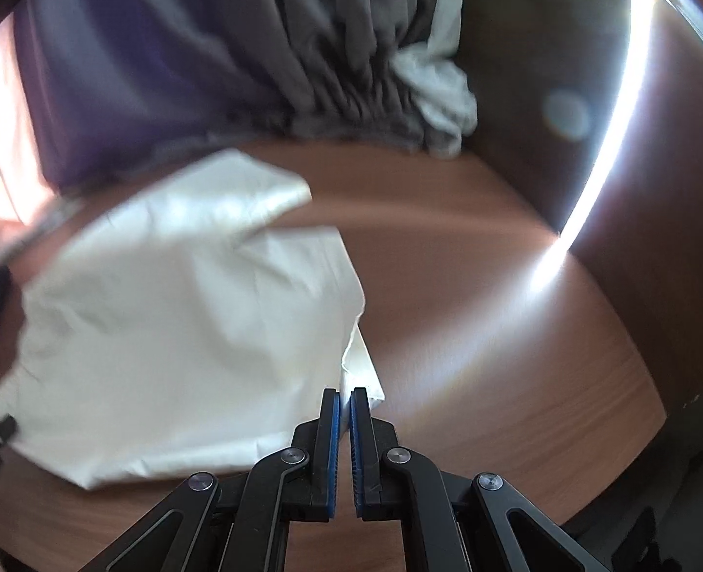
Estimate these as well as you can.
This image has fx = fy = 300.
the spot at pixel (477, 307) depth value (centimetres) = 23.9
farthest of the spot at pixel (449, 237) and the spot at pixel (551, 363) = spot at pixel (449, 237)
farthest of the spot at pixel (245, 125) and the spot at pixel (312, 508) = spot at pixel (245, 125)
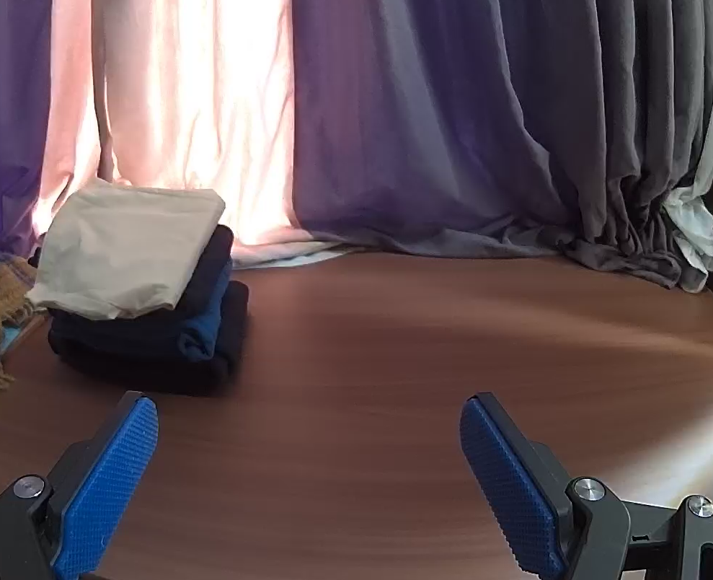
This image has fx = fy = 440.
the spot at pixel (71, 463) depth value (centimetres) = 7.5
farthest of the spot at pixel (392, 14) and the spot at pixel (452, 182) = spot at pixel (452, 182)
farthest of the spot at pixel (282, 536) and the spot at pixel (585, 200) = spot at pixel (585, 200)
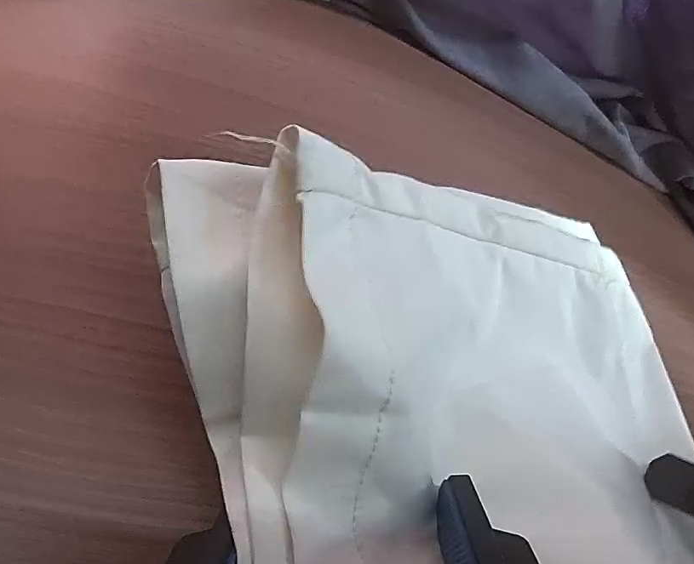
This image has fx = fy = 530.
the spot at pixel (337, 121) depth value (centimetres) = 23.5
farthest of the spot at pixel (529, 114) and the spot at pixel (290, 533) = spot at pixel (529, 114)
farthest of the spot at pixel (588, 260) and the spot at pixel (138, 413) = spot at pixel (588, 260)
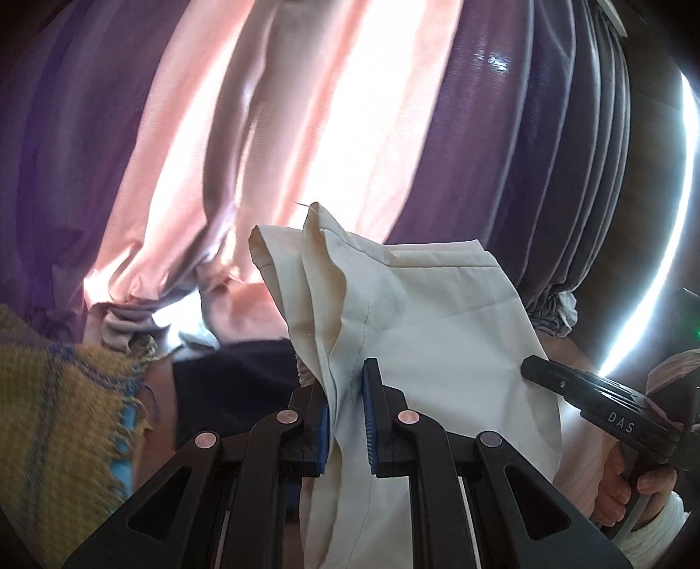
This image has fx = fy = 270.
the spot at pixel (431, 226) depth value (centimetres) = 47.0
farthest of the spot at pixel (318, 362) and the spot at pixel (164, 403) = spot at pixel (164, 403)
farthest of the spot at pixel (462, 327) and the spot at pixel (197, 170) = spot at pixel (197, 170)
